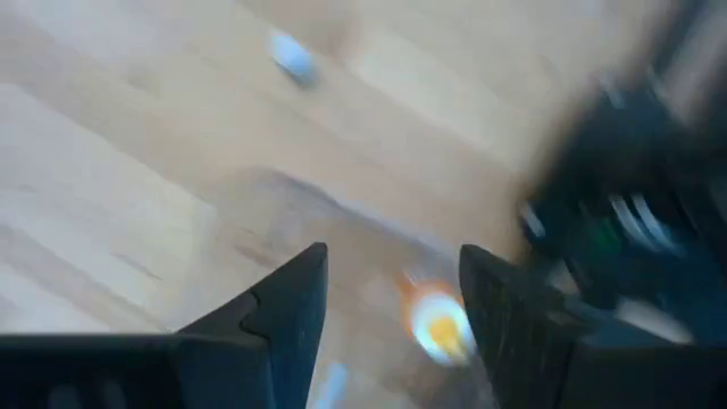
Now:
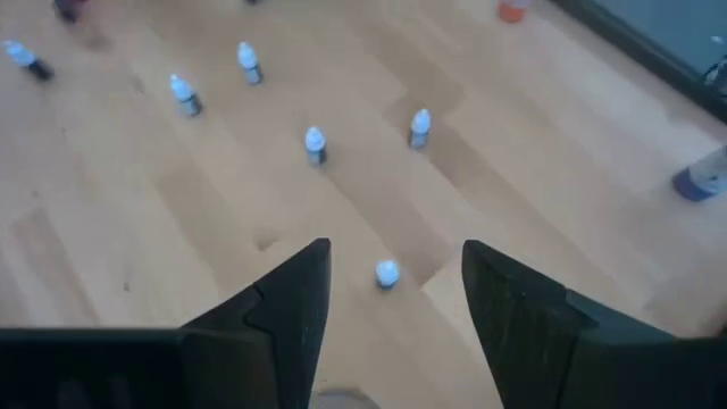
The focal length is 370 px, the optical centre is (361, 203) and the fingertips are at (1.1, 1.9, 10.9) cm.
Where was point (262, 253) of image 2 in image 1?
[139, 90]
